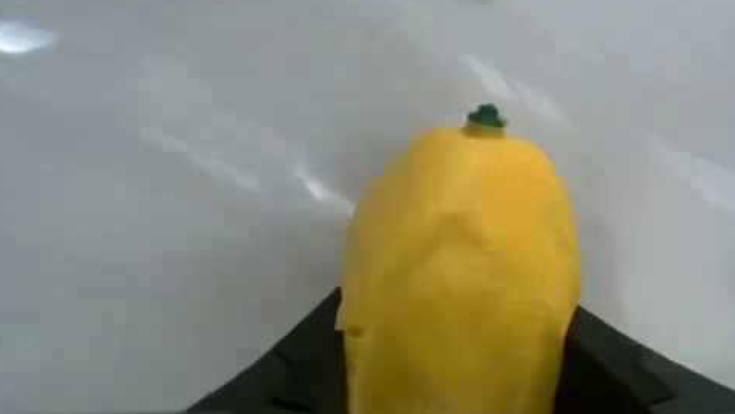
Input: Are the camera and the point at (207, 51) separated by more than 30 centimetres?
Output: no
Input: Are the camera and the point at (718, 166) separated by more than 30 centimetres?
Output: no
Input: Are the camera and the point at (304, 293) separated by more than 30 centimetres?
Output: no
